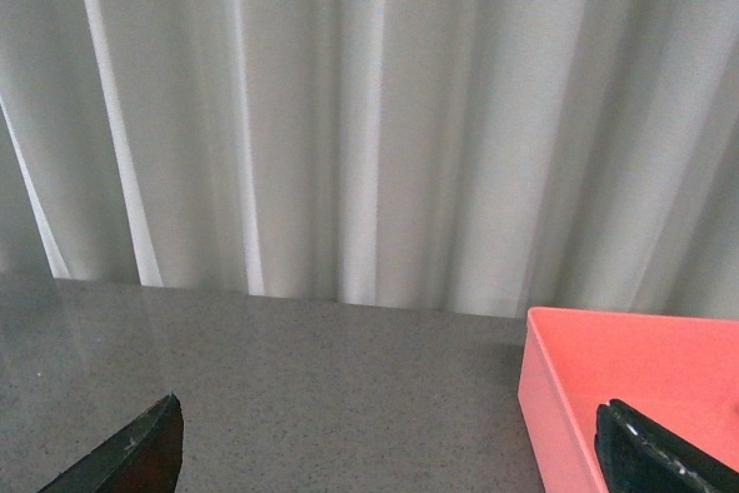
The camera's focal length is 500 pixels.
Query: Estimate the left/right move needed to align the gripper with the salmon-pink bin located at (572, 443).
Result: Right by 163 millimetres.
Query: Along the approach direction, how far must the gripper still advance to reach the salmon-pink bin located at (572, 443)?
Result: 187 millimetres.
